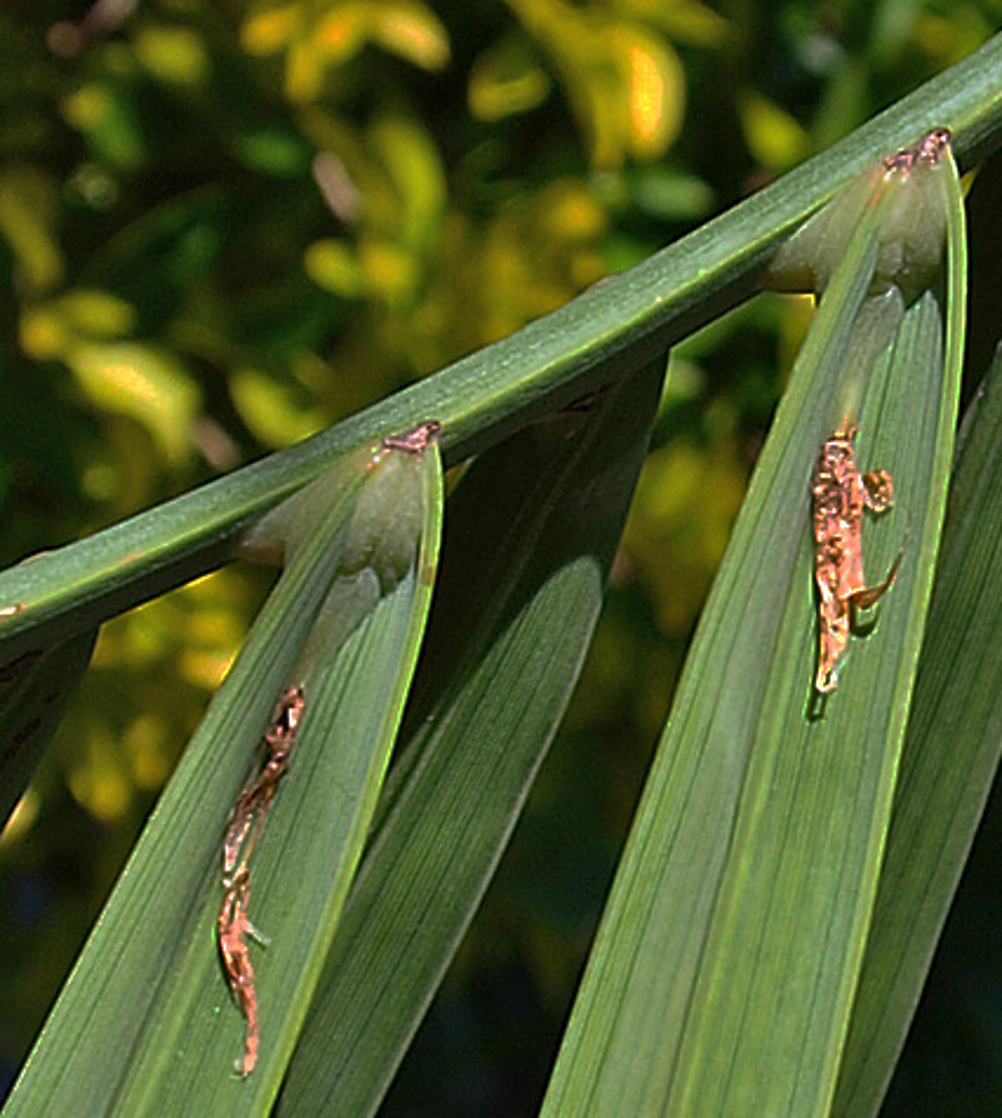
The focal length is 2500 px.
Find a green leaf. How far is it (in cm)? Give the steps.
Pixel: (777, 763)
Endpoints: (678, 1109), (953, 177)
Apparent size = √((953 − 678)² + (1109 − 177)²) = 972 px
Physical size ≈ 7.9 cm
Depth = focal length × physical size / apparent size = 2500 × 7.9 / 972 = 20.3 cm
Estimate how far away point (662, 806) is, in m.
0.204
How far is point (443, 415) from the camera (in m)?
0.213
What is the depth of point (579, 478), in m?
0.241
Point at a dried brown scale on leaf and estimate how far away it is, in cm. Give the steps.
Pixel: (241, 864)
Endpoints: (241, 1072), (288, 690)
Apparent size = √((288 − 241)² + (1072 − 690)²) = 385 px
Physical size ≈ 3.2 cm
Depth = focal length × physical size / apparent size = 2500 × 3.2 / 385 = 20.8 cm
